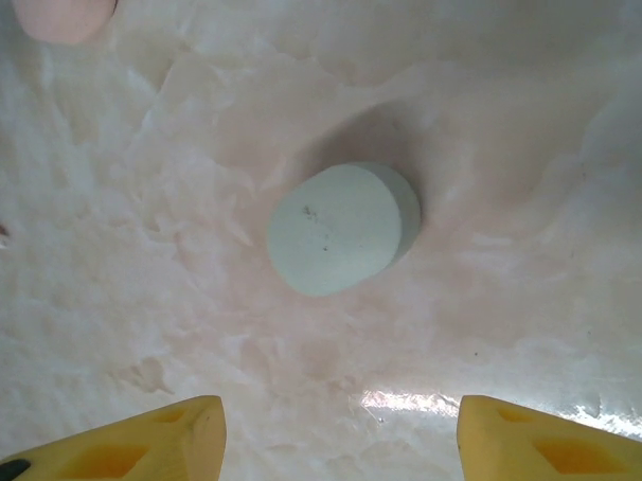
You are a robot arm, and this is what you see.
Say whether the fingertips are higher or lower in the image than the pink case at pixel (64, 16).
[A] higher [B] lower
[B]

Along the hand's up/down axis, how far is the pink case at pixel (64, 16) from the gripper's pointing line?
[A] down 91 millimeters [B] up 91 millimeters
[B]

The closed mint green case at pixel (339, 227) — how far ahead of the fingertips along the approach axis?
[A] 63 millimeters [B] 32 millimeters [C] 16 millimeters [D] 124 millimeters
[A]

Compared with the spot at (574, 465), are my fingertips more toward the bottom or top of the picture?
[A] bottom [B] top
[B]

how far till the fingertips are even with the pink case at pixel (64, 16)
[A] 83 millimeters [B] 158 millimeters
[B]

